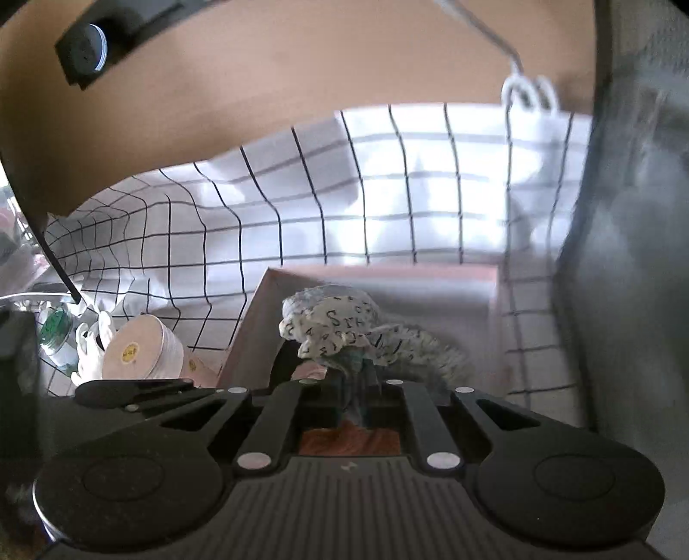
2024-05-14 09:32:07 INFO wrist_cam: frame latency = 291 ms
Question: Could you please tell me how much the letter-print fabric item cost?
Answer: Can't tell from the photo.

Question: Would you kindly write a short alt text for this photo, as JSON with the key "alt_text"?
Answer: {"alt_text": "A black gripper in front of an open box, with a piece of letter-print fabric at its tips and a white cloth with a dark grid pattern behind."}

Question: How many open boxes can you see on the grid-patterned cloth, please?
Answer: There is one open box on the cloth.

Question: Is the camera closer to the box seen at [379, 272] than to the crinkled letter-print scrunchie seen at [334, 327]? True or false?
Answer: false

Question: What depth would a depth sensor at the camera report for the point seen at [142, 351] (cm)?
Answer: approx. 19.8cm

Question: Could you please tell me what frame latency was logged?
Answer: 291 ms

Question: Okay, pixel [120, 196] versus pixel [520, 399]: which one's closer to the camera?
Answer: pixel [520, 399]

